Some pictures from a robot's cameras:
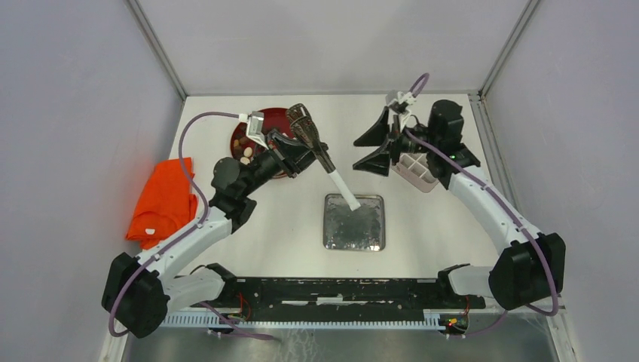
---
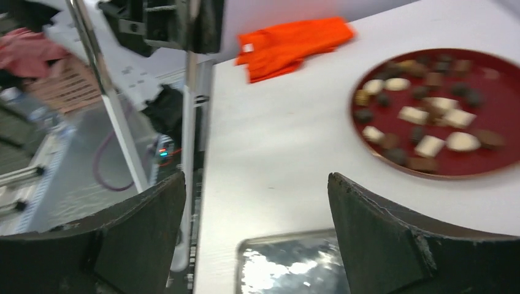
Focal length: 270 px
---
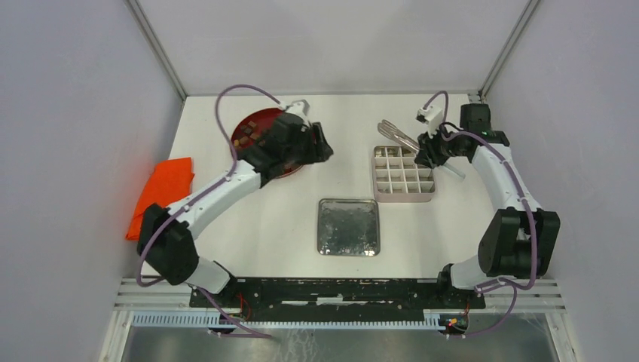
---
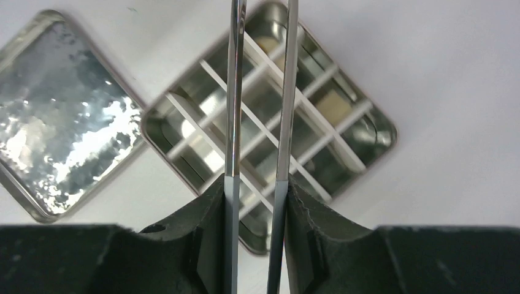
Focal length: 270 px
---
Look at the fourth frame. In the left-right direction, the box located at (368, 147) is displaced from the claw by twelve centimetres to the right.
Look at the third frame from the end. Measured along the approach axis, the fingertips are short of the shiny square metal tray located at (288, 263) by four centimetres.
